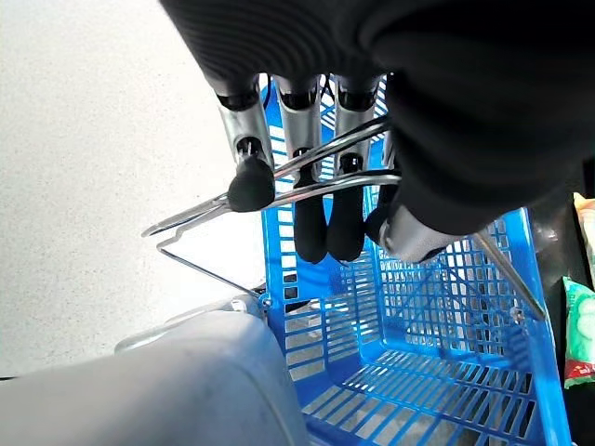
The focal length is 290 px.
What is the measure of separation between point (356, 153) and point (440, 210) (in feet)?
0.220

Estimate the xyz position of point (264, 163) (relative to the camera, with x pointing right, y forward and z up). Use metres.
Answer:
(-0.015, 0.112, 0.029)

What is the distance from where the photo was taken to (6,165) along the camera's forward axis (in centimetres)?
50.2

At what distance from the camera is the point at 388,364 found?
0.428 metres

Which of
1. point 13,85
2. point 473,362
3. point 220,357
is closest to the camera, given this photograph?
point 220,357

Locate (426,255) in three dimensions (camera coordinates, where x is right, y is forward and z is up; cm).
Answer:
(4.2, 10.1, -0.5)

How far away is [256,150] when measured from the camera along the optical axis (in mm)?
115

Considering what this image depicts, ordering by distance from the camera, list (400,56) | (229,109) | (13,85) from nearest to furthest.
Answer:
1. (400,56)
2. (229,109)
3. (13,85)

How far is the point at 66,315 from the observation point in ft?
1.597

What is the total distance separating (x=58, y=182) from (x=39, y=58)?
256 mm

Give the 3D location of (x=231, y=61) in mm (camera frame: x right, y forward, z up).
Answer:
(-19, 75, 46)

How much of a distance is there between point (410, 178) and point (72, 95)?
71.5cm

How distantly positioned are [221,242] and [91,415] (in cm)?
46.3

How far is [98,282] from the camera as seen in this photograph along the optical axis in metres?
0.505

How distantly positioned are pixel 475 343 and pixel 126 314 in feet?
1.807

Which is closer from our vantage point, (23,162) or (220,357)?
(220,357)

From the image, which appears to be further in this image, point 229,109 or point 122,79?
point 122,79

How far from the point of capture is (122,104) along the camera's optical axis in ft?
1.872

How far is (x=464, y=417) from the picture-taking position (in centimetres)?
30.1

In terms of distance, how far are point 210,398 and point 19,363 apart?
1.770ft

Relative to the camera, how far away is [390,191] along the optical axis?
131 millimetres

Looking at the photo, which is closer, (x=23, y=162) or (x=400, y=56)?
(x=400, y=56)

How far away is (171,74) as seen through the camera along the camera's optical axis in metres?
0.605
